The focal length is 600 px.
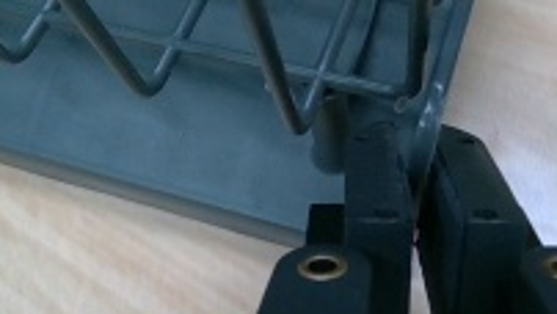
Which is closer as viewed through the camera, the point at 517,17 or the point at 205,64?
the point at 205,64

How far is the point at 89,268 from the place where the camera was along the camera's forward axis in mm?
144

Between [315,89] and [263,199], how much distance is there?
2.5cm

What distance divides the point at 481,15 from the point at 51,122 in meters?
0.11

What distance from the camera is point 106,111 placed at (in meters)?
0.14

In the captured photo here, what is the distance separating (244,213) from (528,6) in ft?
0.32

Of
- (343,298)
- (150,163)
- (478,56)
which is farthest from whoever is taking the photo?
(478,56)

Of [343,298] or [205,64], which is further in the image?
[205,64]

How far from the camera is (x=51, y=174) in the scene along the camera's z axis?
150mm

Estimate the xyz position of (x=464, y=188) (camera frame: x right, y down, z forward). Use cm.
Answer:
(2.6, 0.4, 8.0)

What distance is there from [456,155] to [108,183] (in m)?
0.08

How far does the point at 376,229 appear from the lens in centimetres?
7.5

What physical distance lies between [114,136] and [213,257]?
34 mm

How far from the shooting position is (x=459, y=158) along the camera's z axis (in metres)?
0.09

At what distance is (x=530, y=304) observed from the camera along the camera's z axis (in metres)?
0.06

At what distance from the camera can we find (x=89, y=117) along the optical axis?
0.447ft

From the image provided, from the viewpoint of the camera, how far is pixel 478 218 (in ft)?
0.24

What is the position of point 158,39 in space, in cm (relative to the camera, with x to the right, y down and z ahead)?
(-2.4, -2.4, 12.7)

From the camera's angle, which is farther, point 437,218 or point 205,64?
point 205,64

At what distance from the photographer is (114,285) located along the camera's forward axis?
141 millimetres

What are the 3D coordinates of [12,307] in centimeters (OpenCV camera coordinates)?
(-5.9, 3.4, 14.3)

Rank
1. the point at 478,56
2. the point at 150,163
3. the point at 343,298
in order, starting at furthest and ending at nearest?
the point at 478,56 → the point at 150,163 → the point at 343,298
